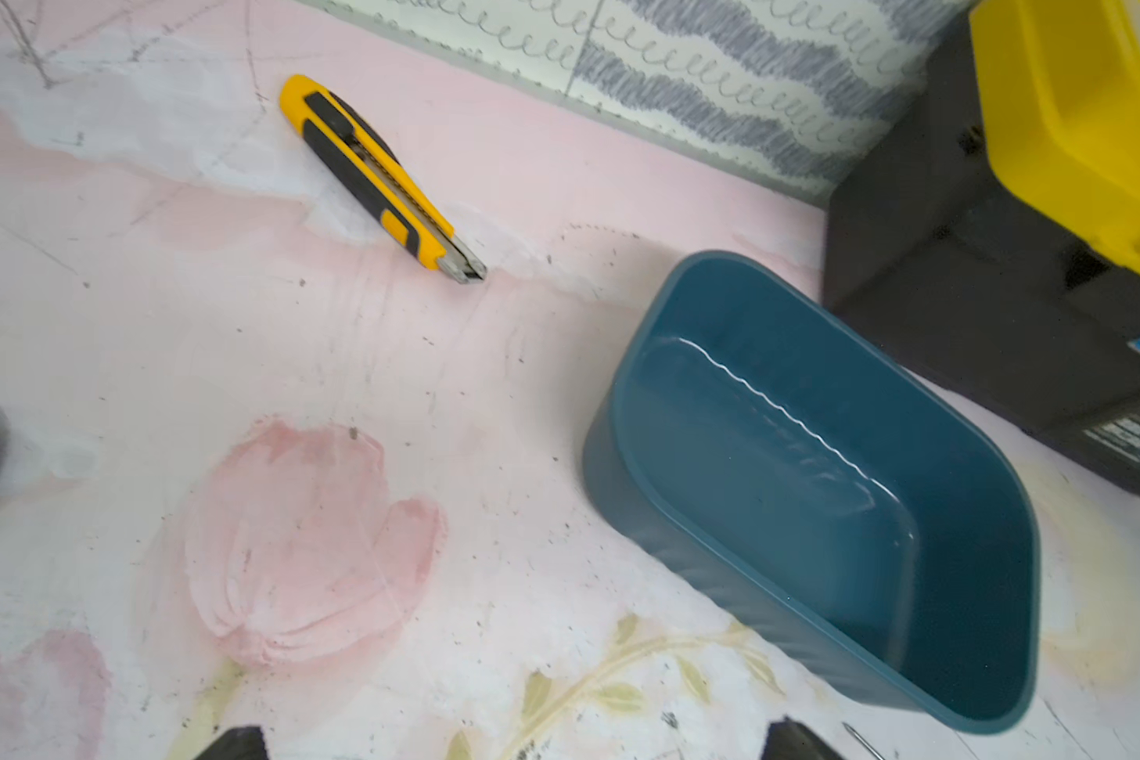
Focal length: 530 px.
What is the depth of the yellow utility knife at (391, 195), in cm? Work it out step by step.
Physical span ≈ 15.0 cm
Edge pixels: (290, 79), (467, 282)
Span in pixels = sqrt((467 - 290)^2 + (282 - 79)^2) = 269 px
Distance from the camera = focal length * physical span / span in pixels = 530 * 15.0 / 269 = 29.6 cm
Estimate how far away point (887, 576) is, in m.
0.327
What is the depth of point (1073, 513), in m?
0.406
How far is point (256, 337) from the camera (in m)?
0.266
